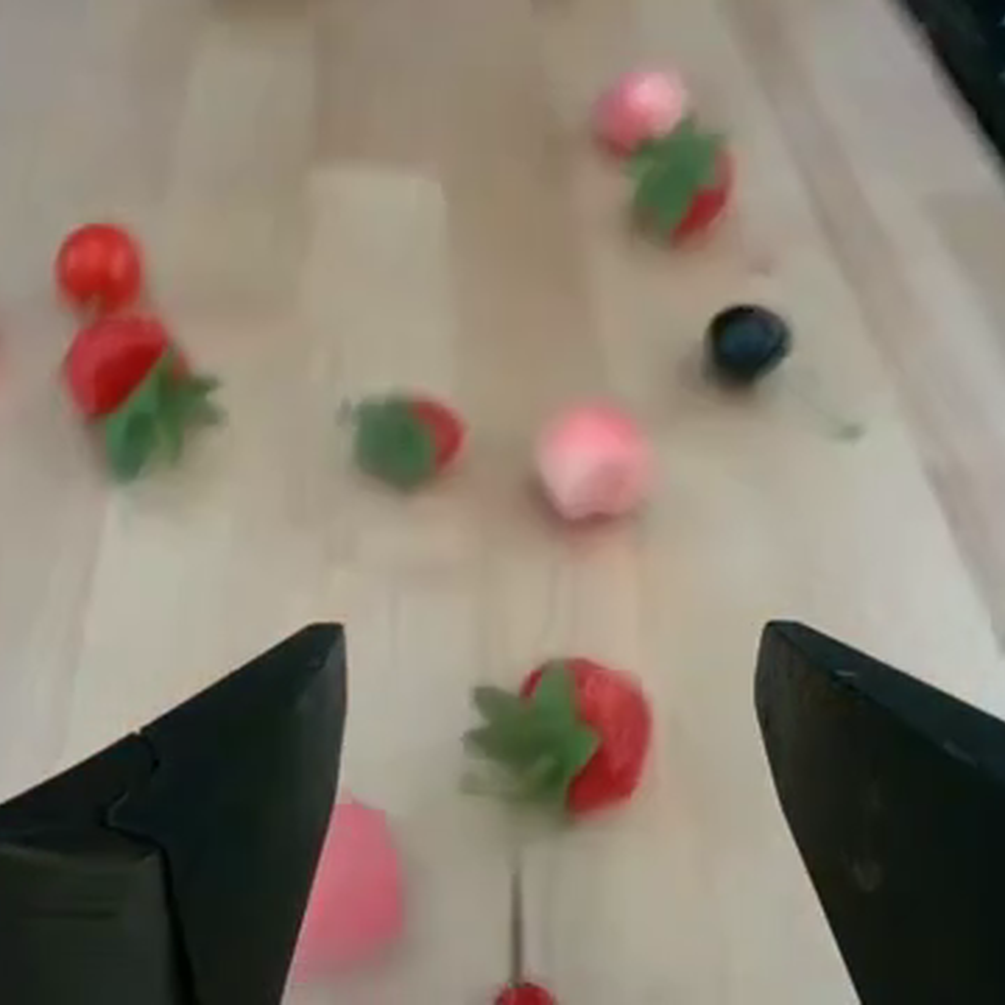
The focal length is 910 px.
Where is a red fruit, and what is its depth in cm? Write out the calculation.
Location: (96, 255)
Edge pixels: (57, 268), (140, 268)
Size in the image = 140 − 57 = 83 px
Real size ≈ 2.3 cm
Depth = focal length × real size / size in the image = 910 × 2.3 / 83 = 25.2 cm
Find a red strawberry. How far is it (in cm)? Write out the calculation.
Location: (562, 735)
Edge pixels: (474, 702), (644, 759)
Size in the image = √((644 − 474)² + (759 − 702)²) = 179 px
Real size ≈ 3.7 cm
Depth = focal length × real size / size in the image = 910 × 3.7 / 179 = 18.8 cm
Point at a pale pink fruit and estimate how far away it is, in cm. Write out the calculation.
Location: (593, 459)
Edge pixels: (537, 462), (649, 462)
Size in the image = 649 − 537 = 112 px
Real size ≈ 2.9 cm
Depth = focal length × real size / size in the image = 910 × 2.9 / 112 = 23.6 cm
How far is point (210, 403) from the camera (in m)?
0.253
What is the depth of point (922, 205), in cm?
35.1
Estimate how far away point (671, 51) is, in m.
0.390
